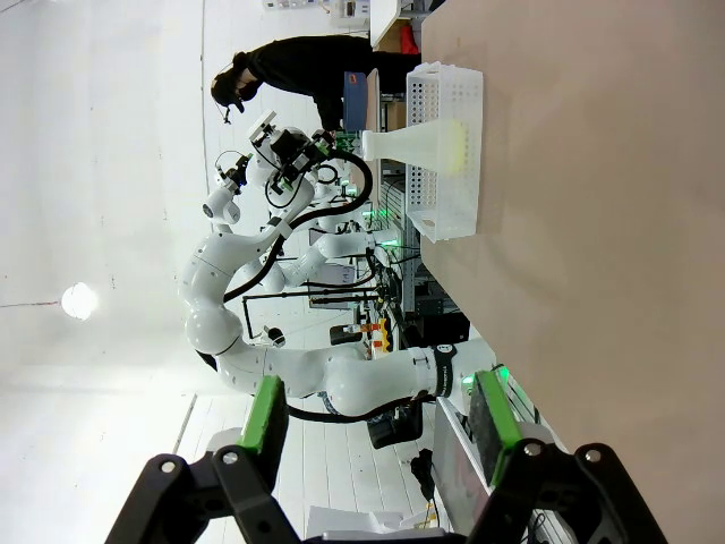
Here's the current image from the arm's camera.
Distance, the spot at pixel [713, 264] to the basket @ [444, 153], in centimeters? 44.2cm
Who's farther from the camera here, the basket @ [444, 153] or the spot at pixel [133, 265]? The spot at pixel [133, 265]
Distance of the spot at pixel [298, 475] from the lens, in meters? 2.827m
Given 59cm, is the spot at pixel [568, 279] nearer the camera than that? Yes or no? Yes
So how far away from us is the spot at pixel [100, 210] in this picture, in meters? 3.803m
